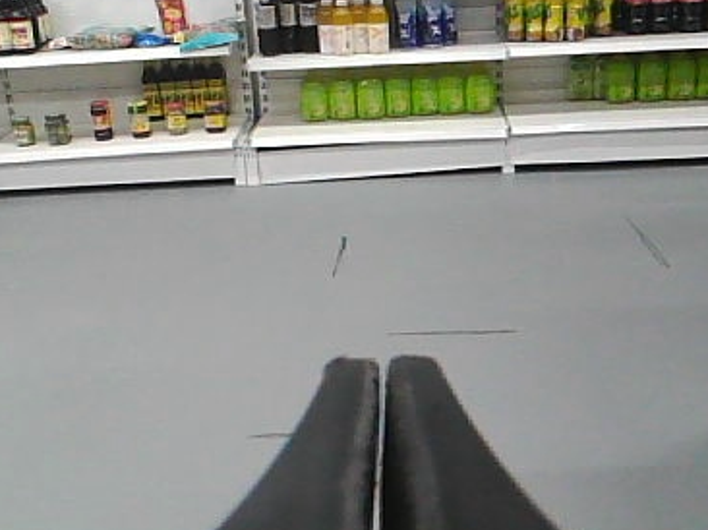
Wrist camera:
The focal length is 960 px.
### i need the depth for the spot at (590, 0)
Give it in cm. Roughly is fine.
The camera is 319 cm from the spot at (590, 0).

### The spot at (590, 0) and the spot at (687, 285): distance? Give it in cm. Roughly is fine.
Close to 127 cm.

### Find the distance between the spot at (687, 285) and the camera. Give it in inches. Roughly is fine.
Around 92 in.

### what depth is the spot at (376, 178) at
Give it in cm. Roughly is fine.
I'd say 327 cm.

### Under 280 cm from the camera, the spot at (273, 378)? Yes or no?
Yes.

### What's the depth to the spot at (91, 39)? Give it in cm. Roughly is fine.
Around 325 cm.

